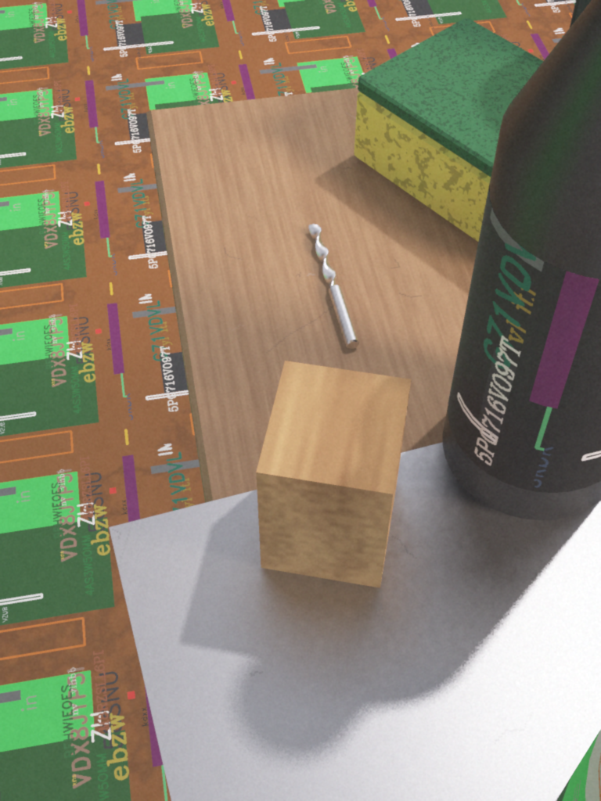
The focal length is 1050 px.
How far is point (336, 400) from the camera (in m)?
0.275
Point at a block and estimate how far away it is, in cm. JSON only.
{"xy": [330, 472], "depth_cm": 26.1}
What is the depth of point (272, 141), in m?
0.419
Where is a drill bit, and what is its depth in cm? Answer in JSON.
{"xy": [335, 290], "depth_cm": 36.3}
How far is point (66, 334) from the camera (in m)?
1.161
